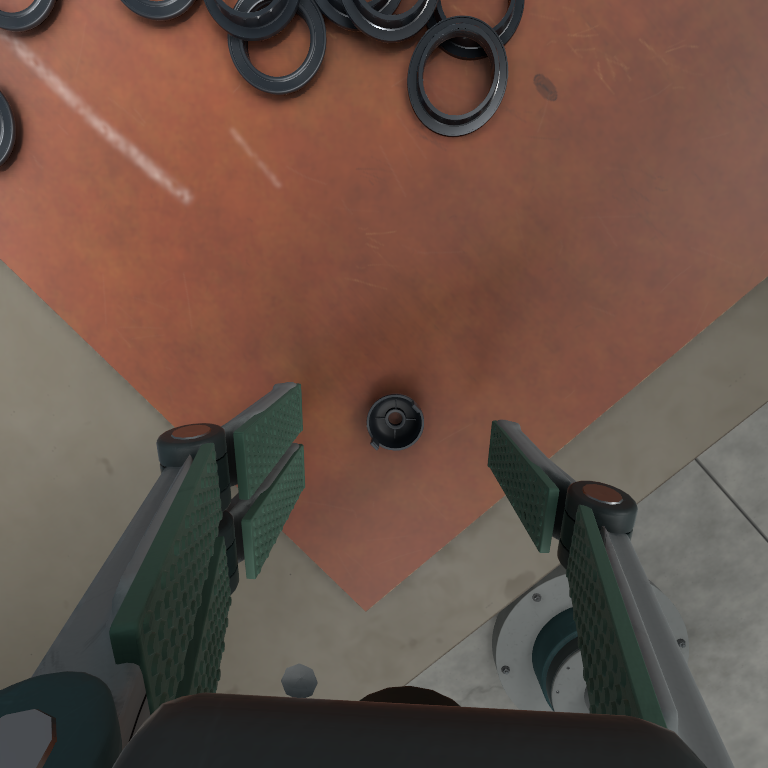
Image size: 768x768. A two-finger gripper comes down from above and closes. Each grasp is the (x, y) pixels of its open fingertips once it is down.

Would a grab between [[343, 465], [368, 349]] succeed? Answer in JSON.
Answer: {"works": false, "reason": "slips"}

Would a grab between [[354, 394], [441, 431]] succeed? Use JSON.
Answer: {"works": true}

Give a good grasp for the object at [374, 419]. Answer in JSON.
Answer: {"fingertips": [[350, 417], [439, 419]]}

